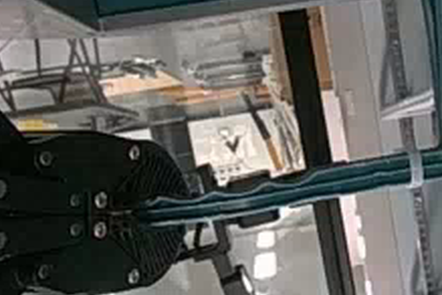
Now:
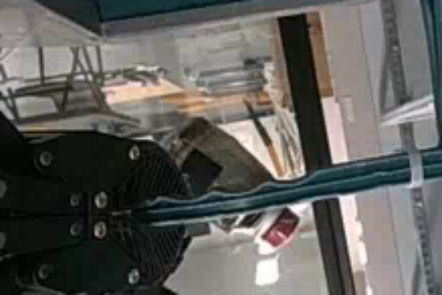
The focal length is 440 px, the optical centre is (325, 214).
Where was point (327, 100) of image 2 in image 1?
[327, 93]
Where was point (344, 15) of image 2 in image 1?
[344, 9]
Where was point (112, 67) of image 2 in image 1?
[109, 59]
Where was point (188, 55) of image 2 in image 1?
[186, 47]
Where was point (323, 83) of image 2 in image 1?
[323, 76]
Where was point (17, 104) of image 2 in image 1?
[13, 96]
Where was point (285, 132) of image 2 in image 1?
[284, 125]
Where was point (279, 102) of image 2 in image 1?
[277, 95]
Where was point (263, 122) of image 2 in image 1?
[261, 115]
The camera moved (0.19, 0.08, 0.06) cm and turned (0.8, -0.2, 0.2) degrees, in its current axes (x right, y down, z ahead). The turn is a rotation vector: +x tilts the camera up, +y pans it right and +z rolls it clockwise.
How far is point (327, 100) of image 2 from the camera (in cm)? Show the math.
In image 1: (327, 93)
Lens distortion: small
With the camera's turn undone = (327, 93) rotated by (-0.8, 0.2, -0.2) degrees = (328, 100)
Shift in x = 328 - 327 = 1 px, too small to triangulate
Depth by eye ~ 64.5 cm
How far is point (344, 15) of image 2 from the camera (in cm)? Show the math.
In image 1: (344, 9)
Lens distortion: small
With the camera's turn undone = (344, 9) rotated by (-0.8, 0.2, -0.2) degrees = (345, 16)
Shift in x = 345 - 344 = 1 px, too small to triangulate
Depth by eye ~ 62.2 cm
